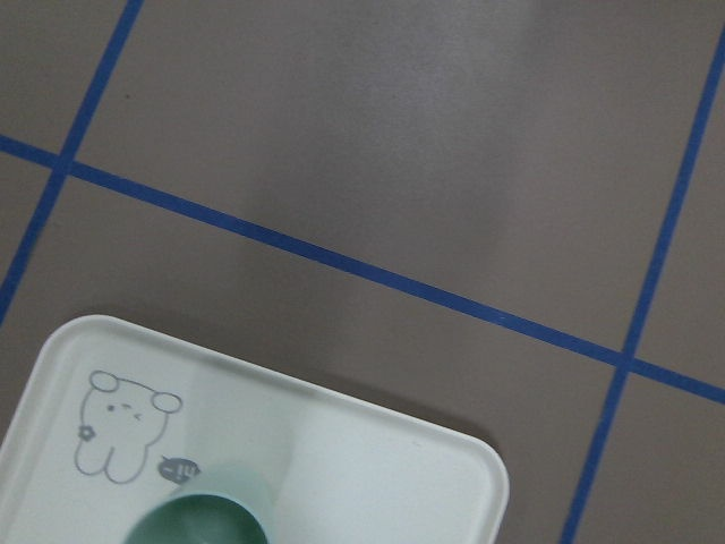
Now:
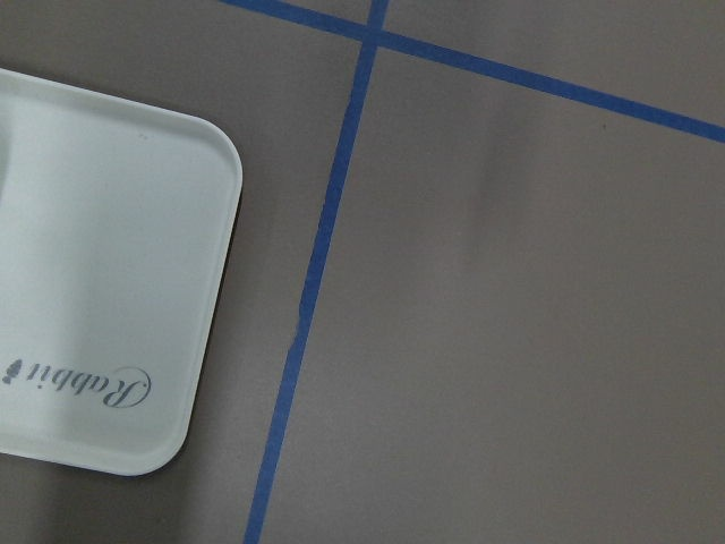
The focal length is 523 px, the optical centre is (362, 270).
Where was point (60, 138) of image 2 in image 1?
[341, 438]
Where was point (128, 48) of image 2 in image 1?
[409, 358]
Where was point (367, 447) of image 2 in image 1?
out of view
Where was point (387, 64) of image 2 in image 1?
[640, 389]
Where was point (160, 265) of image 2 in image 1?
out of view
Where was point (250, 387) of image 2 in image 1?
out of view
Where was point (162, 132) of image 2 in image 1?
[432, 438]
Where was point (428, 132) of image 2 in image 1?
[668, 452]
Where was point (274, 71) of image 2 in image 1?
[534, 388]
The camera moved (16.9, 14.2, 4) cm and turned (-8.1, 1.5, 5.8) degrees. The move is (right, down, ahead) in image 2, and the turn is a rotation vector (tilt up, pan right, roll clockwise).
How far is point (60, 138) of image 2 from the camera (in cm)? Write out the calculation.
Same point in image 1: (341, 438)
Lens distortion: small
Corrected for the turn = (341, 438) rotated by (8.1, -1.5, -5.8) degrees = (341, 362)
Disparity in x = 341 - 60 = 281 px
Pixels from centre = 341 - 362 = -21 px
Depth = (focal length · move right - pixels from centre · move ahead) / disparity = (523 · 16.9 - (-21) · 4) / 281 = (8838.7 - (-84)) / 281 = 8922.7 / 281 = 31.8 cm
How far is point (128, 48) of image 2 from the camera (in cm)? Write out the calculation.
Same point in image 1: (409, 358)
Lens distortion: small
Corrected for the turn = (409, 358) rotated by (8.1, -1.5, -5.8) degrees = (400, 279)
Disparity in x = 400 - 128 = 272 px
Pixels from centre = 400 - 362 = 38 px
Depth = (focal length · move right - pixels from centre · move ahead) / disparity = (523 · 16.9 - 38 · 4) / 272 = (8838.7 - 152) / 272 = 8686.7 / 272 = 31.9 cm
